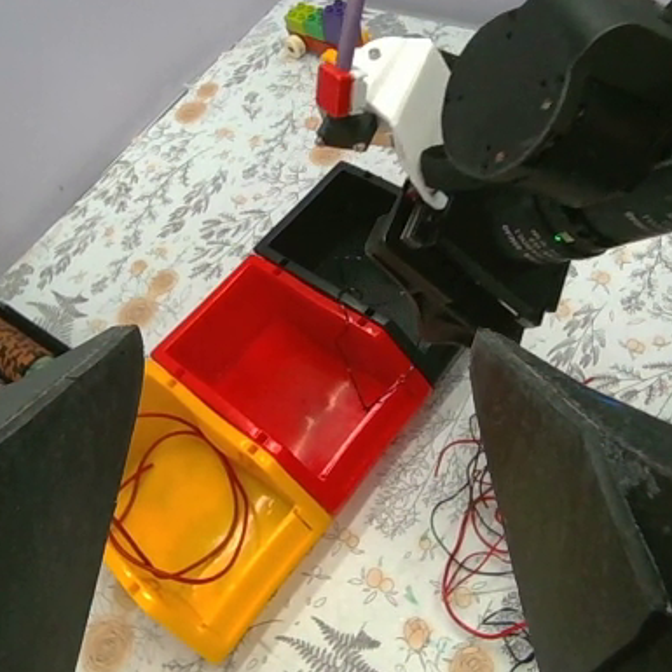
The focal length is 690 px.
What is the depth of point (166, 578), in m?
0.463
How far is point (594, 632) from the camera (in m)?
0.086
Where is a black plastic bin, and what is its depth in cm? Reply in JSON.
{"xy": [316, 243], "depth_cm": 62.8}
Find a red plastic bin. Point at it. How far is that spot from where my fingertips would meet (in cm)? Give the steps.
Where the fingertips would meet: at (306, 345), depth ≈ 14.9 cm
Red plastic bin: at (309, 377), depth ≈ 58.0 cm
Forward = object depth − fingertip depth = 58.0 − 14.9 = 43.1 cm
Right of the fingertips ≈ -0.1 cm
Down from the fingertips ≈ 7.9 cm
Total distance = √(forward² + right² + down²) = √(43.1² + (-0.1)² + 7.9²) = 43.8 cm
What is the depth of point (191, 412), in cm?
50.3
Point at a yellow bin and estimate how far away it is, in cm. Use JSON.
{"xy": [180, 514], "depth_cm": 53.2}
